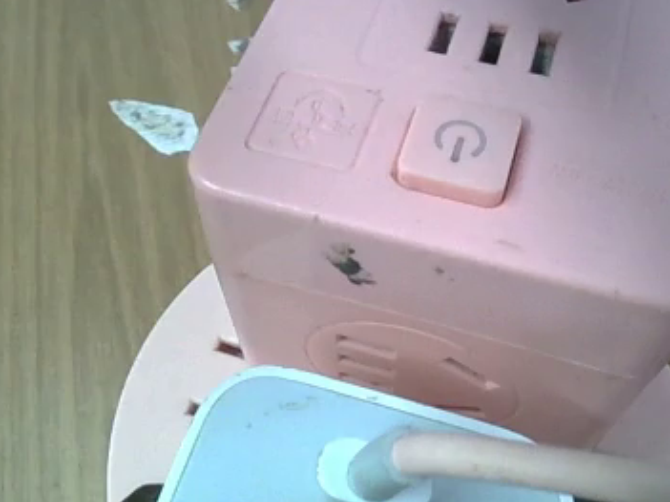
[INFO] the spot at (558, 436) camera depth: 10.3 cm
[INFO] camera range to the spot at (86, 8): 26.2 cm
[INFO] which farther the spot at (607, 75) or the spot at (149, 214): The spot at (149, 214)
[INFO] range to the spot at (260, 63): 9.0 cm
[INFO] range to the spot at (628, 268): 7.3 cm
